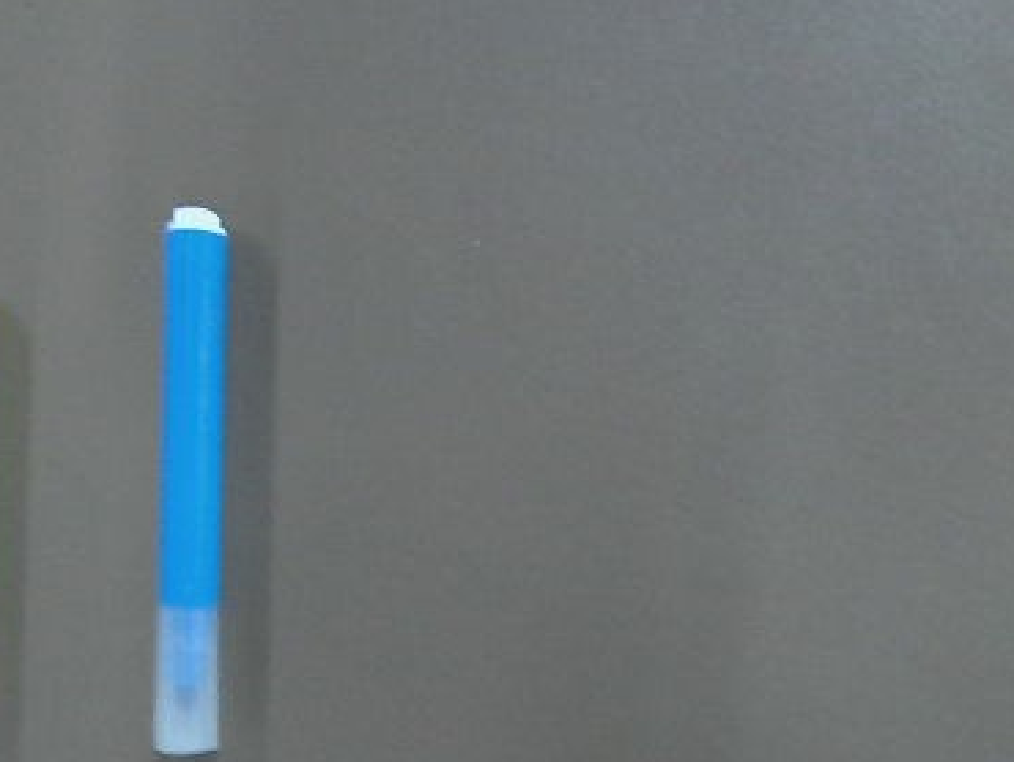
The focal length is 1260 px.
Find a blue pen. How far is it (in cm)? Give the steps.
Pixel: (187, 683)
Edge pixels: (185, 752), (196, 207)
Span in pixels = sqrt((196 - 185)^2 + (752 - 207)^2) = 545 px
Actual span ≈ 13.6 cm
Distance = focal length * actual span / span in pixels = 1260 * 13.6 / 545 = 31.4 cm
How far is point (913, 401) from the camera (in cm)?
29.8
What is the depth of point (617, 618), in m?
0.307
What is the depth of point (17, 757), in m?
0.329
